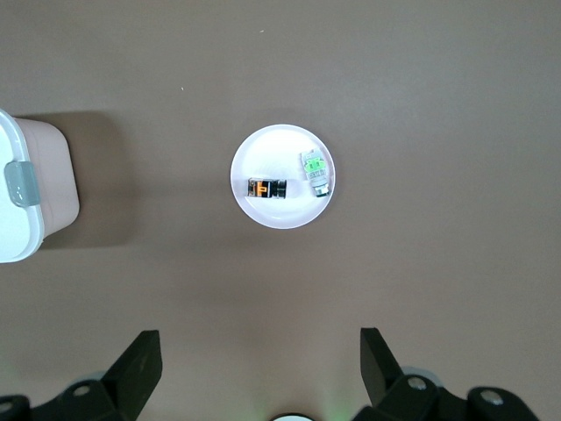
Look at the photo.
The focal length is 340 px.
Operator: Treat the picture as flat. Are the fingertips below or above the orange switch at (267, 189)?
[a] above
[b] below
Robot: b
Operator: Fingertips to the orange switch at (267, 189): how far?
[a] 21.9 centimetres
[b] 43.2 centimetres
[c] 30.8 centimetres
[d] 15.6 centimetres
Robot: b
